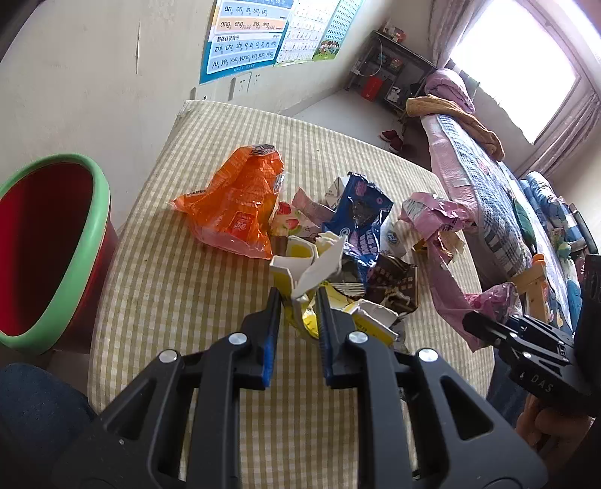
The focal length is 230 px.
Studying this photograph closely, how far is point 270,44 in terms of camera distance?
0.595 meters

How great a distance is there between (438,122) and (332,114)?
0.767 meters

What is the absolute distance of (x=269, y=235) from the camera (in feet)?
0.775

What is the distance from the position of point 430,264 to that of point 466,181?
473mm

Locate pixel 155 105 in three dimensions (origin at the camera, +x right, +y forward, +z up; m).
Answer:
(-0.329, 0.392, 0.299)

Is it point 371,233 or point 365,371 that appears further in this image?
point 371,233

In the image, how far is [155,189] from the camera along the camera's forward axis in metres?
0.216

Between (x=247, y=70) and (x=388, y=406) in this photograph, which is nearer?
(x=388, y=406)

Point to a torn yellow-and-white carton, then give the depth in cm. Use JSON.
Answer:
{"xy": [304, 271], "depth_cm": 12.0}

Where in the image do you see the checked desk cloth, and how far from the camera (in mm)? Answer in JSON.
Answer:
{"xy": [169, 293], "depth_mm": 171}

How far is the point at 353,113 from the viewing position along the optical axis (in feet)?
5.360

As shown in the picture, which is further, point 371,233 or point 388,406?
point 371,233

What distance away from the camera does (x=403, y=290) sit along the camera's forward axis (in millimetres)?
171

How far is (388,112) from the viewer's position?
2.004 meters

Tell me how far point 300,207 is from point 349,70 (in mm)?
2162

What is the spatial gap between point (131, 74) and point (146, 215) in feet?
1.125

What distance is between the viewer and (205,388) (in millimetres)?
52

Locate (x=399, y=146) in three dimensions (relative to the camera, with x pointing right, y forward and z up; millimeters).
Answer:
(707, 1445, 627)

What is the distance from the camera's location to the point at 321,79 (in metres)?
1.277
